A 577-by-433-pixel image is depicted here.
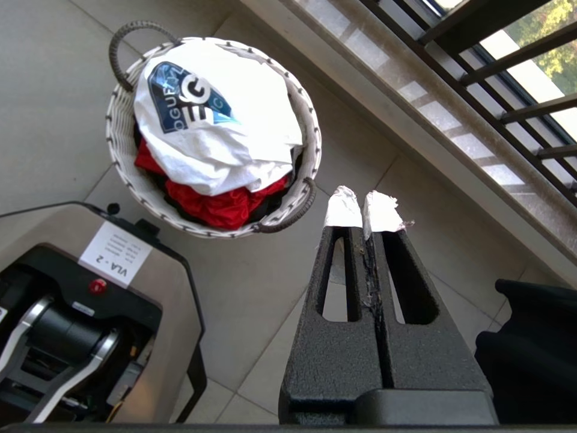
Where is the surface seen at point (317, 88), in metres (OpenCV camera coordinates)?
(0.098, -0.417, 1.262)

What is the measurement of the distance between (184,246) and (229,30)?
688 mm

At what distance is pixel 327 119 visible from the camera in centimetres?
126.4

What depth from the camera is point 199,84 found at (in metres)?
0.721

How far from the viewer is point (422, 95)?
941 mm

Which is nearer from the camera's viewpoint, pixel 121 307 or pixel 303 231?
pixel 121 307

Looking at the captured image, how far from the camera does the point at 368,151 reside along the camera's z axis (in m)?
1.275

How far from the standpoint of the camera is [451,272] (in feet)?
4.346

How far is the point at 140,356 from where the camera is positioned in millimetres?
1014

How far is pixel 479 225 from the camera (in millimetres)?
1320

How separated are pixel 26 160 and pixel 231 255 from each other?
0.639m

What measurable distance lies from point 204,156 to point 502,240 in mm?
1131

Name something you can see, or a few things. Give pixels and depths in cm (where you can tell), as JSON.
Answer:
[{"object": "red garment", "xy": [212, 208], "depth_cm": 78.9}, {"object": "laundry basket", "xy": [116, 150]}, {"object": "white garment", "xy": [230, 138], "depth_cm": 70.9}]

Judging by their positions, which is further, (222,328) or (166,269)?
(222,328)

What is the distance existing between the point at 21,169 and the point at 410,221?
3.883 feet

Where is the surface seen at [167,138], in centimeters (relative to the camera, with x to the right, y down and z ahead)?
(-21.7, -14.2, 73.0)

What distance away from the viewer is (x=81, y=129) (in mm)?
1201
